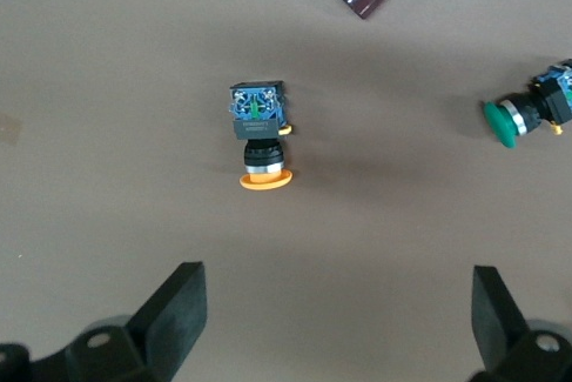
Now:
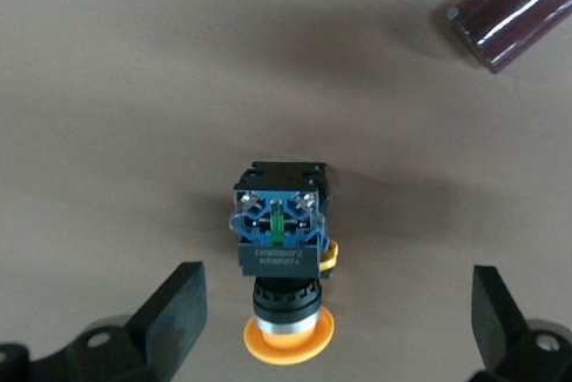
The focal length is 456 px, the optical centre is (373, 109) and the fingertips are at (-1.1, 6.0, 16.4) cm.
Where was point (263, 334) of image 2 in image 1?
[250, 176]
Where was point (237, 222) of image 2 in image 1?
[233, 108]
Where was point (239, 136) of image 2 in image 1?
[232, 66]
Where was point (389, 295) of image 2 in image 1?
[326, 162]
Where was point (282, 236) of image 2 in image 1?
[257, 114]
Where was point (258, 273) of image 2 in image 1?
[245, 137]
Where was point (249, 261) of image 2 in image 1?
[240, 130]
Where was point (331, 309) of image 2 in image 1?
[292, 172]
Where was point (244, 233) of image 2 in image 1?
[237, 113]
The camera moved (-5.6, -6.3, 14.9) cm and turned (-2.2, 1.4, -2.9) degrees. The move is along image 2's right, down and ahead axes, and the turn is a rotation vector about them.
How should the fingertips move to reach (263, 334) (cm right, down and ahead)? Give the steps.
In image 1: (250, 176)
Lens distortion: small
With the camera's turn undone = (250, 176) rotated by (2.2, -1.4, 2.9) degrees = (236, 152)
Parallax in y = 152 - 334 = -182 px
Pixels from centre = 152 - 109 = 43 px
Depth = (focal length * move down - pixels from centre * move ahead) / parallax = (456 * (-6.3) - 43 * 14.9) / (-182) = (-2872.8 - 640.7) / (-182) = -3513.5 / (-182) = 19.3 cm
Right of the camera = (x - centre x) * depth / focal length = (263 - 373) * 19.3 / 456 = -4.7 cm
Down from the camera = (y - centre y) * depth / focal length = (334 - 109) * 19.3 / 456 = 9.5 cm
From the fingertips = (right, down, depth) - fingertips = (-4.7, 9.5, 19.3) - (-1.1, 6.0, 16.4) = (-3.6, 3.5, 2.9) cm
Would the fingertips close on that exact spot? no
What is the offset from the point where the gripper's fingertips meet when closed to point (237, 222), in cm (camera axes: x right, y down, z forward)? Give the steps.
In image 1: (233, 108)
Lens distortion: small
With the camera's turn undone = (233, 108) rotated by (2.2, -1.4, 2.9) degrees = (221, 83)
Parallax in y = 83 - 222 = -139 px
Pixels from centre = 83 - 109 = -26 px
Depth = (focal length * move down - pixels from centre * move ahead) / parallax = (456 * (-6.3) - (-26) * 14.9) / (-139) = (-2872.8 - (-387.4)) / (-139) = -2485.4 / (-139) = 17.9 cm
Right of the camera = (x - centre x) * depth / focal length = (237 - 373) * 17.9 / 456 = -5.3 cm
Down from the camera = (y - centre y) * depth / focal length = (222 - 109) * 17.9 / 456 = 4.4 cm
From the fingertips = (right, down, depth) - fingertips = (-5.3, 4.4, 17.9) - (-1.1, 6.0, 16.4) = (-4.2, -1.6, 1.5) cm
Would the fingertips close on that exact spot? no
